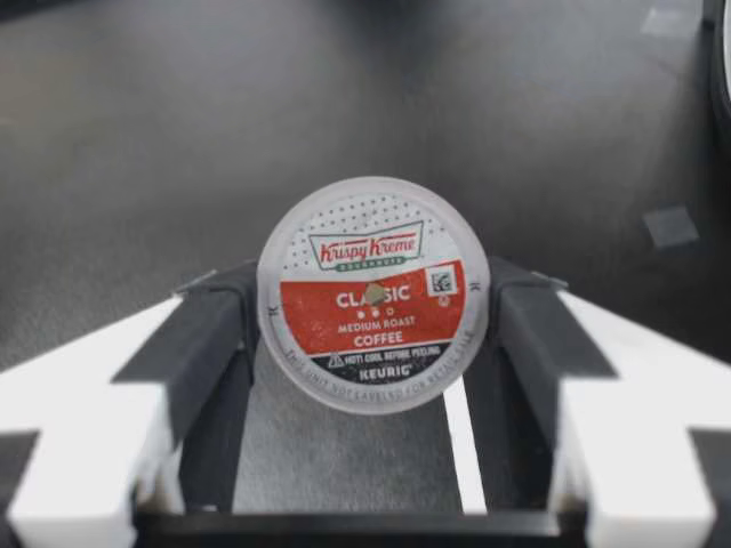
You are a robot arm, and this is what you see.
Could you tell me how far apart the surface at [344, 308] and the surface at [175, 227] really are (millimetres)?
approximately 293 mm
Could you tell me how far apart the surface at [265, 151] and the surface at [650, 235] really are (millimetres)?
approximately 209 mm
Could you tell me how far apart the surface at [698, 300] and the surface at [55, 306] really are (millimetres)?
approximately 309 mm
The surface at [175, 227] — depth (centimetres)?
approximately 39.2 cm
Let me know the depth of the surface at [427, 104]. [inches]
approximately 15.8 in
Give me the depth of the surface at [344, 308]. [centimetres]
approximately 11.7 cm
